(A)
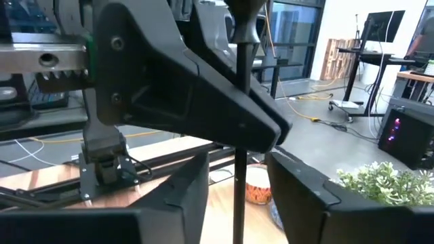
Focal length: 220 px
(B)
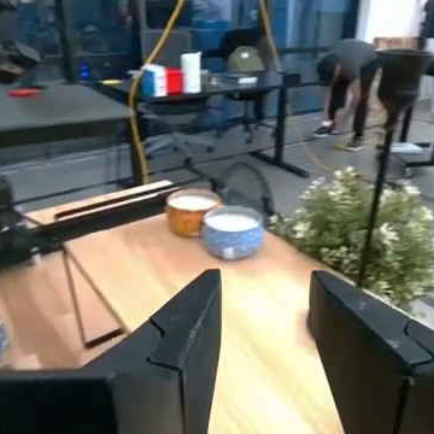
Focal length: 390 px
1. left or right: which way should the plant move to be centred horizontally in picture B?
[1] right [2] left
[2]
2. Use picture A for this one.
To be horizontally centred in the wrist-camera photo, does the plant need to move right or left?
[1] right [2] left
[2]
